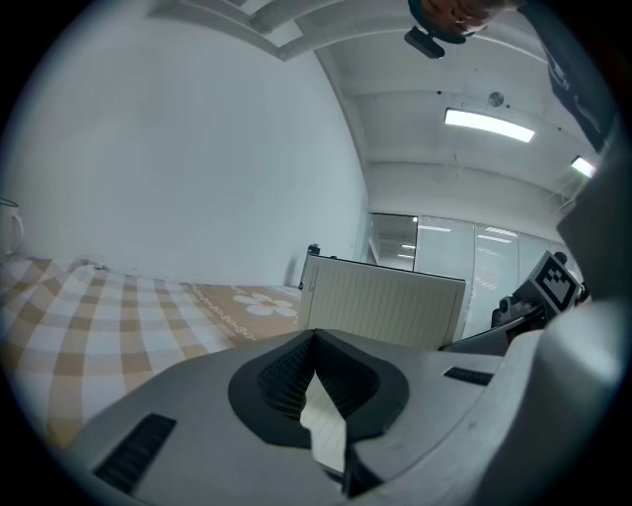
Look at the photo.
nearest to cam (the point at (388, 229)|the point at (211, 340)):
the point at (211, 340)
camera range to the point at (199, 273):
0.39 m
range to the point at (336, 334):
0.09 m
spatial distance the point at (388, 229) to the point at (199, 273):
3.68 m
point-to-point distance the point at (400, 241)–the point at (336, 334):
3.94 m
